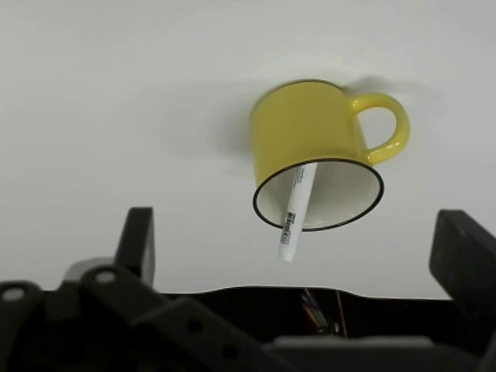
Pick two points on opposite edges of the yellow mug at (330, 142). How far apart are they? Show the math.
Physical size ~ 11.6 cm
Endpoints: (330, 83), (330, 228)
Size in the image = 228 - 83 = 145 px
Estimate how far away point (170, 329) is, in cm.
9.0
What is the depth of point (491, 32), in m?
0.374
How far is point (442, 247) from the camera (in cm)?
15.5
